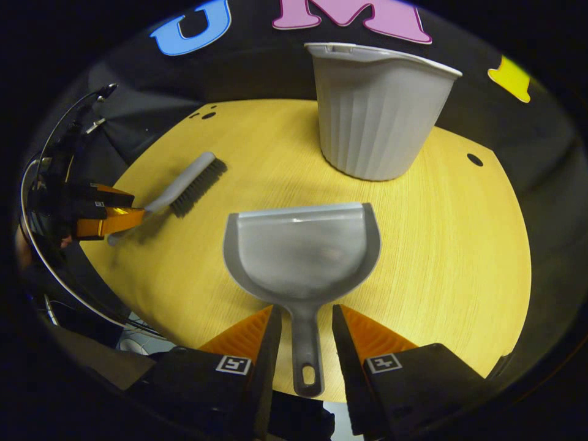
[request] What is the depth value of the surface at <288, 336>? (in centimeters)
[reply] approx. 18.4 cm
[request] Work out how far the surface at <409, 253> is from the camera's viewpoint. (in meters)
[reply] approx. 0.229 m
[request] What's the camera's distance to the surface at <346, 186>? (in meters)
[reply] approx. 0.301 m
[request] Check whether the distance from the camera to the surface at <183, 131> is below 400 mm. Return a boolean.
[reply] false
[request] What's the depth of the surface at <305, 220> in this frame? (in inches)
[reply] approx. 10.1 in
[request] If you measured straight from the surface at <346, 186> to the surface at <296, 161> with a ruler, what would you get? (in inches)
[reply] approx. 4.3 in
